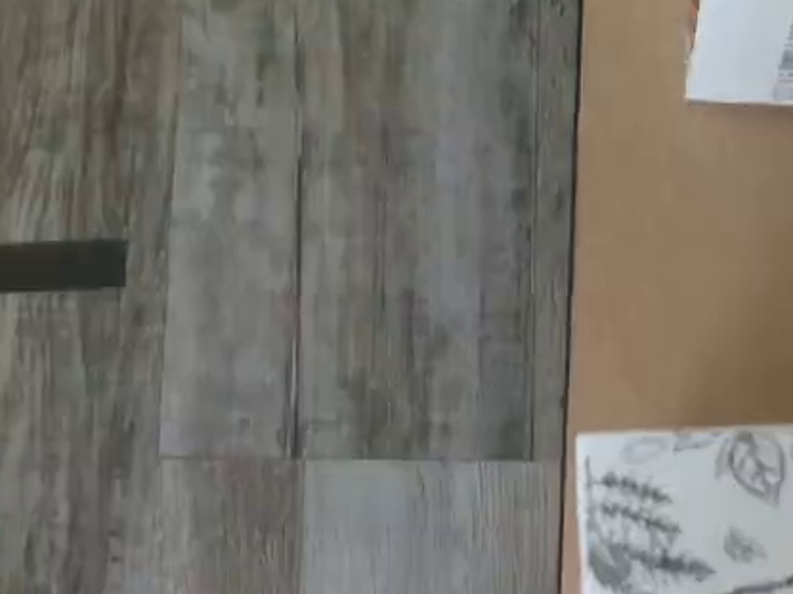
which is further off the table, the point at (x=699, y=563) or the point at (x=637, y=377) point at (x=699, y=563)
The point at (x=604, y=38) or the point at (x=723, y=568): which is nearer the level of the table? point at (x=604, y=38)
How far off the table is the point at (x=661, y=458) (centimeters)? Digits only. 18.1
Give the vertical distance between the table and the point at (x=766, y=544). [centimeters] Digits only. 18.3
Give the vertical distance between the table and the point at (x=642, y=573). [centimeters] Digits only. 18.2
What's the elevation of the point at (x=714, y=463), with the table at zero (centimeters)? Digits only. 18.2
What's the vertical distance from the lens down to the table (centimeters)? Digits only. 33.0
